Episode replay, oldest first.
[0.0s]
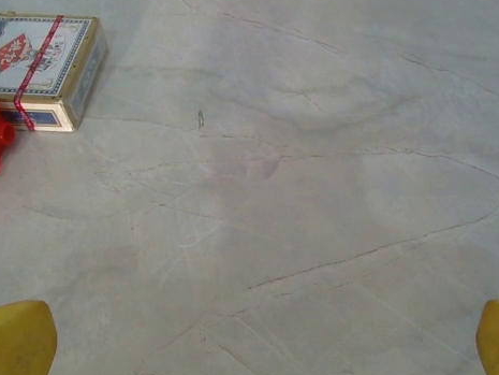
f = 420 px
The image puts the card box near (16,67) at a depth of 0.182m.
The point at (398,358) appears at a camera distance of 0.137m.
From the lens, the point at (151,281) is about 0.150m away.
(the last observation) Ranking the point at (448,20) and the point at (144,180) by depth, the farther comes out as the point at (448,20).
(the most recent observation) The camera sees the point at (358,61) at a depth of 0.216m.
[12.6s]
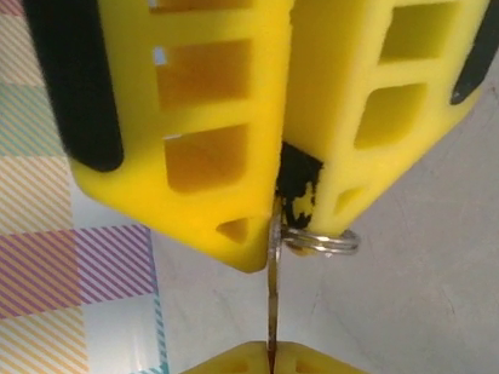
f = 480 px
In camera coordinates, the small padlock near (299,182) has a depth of 0.071m.
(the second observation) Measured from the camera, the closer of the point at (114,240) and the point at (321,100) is the point at (321,100).
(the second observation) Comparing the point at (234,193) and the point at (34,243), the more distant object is the point at (34,243).
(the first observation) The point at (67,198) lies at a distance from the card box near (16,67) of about 0.065m.
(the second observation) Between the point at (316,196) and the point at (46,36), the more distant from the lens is the point at (316,196).
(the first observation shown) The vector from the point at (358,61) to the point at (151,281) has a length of 0.149m.
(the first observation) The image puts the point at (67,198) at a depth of 0.168m.
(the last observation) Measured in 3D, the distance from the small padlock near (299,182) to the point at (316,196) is 0.003m.
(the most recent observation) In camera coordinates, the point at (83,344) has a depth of 0.536m.
